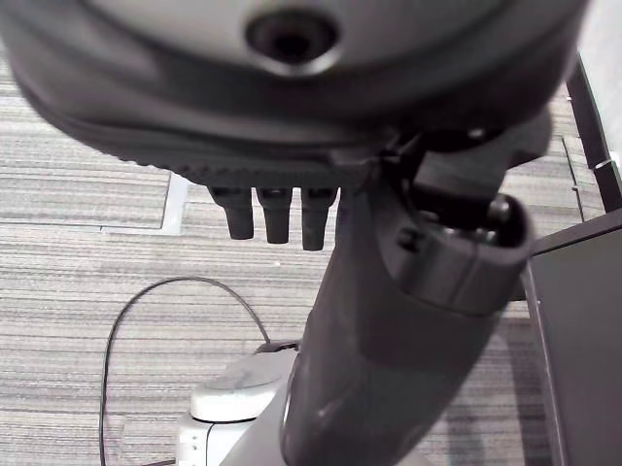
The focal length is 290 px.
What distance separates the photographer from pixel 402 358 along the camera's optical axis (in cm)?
6.6

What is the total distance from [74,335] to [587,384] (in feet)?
2.508

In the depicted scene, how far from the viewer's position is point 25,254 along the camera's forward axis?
0.568 m

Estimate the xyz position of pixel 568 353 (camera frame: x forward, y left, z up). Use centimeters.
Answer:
(31.0, -27.2, -11.7)

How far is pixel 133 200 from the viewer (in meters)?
0.614

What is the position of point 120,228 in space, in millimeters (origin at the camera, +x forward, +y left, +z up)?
(597, 394, 31)

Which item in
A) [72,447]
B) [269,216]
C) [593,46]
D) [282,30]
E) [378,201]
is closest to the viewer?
[282,30]

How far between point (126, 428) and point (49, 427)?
0.135 m

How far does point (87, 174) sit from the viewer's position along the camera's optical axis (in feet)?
2.027

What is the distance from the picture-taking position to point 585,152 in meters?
0.796

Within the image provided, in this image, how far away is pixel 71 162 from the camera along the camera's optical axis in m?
0.620

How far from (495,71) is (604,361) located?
363 millimetres

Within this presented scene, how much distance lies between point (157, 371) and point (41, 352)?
8.39 inches

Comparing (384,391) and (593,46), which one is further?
(593,46)

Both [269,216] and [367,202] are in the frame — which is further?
[269,216]

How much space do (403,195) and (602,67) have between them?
1.133 meters

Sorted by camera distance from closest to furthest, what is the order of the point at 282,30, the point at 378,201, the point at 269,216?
the point at 282,30
the point at 378,201
the point at 269,216

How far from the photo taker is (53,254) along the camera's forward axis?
57.3 centimetres

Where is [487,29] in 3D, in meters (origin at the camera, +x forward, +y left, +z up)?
(0.041, -0.025, 0.031)

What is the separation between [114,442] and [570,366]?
69.5 cm

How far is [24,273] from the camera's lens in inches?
22.05

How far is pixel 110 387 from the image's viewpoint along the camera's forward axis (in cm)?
53.3

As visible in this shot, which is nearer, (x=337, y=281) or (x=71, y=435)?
(x=337, y=281)
